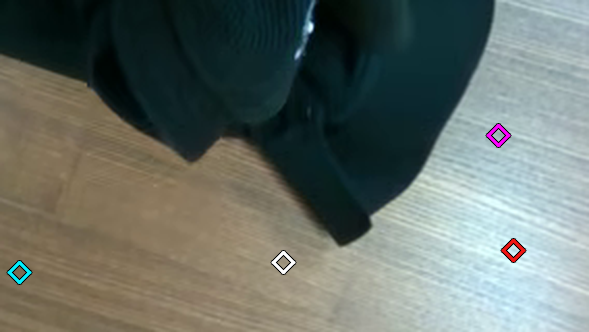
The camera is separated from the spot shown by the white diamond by 14.7 in.
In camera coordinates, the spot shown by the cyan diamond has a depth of 14.4 in.
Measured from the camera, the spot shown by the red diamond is 15.0 in away.
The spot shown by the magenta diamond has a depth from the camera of 14.9 in.
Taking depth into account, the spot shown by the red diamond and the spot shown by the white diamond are 4.9 in apart.
